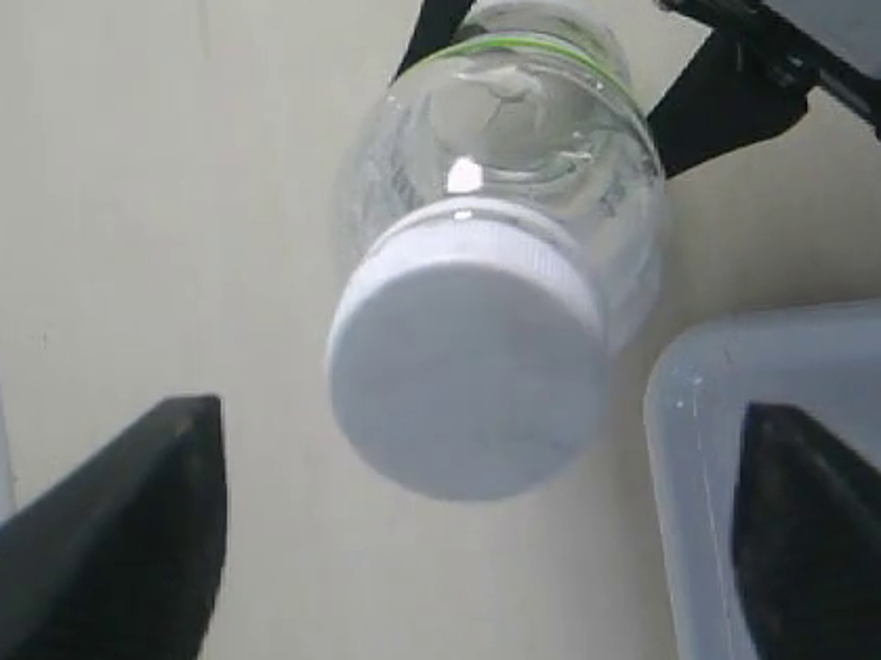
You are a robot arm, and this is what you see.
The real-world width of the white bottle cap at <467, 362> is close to 0.038 m.
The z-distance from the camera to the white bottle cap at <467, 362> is 0.139 m.
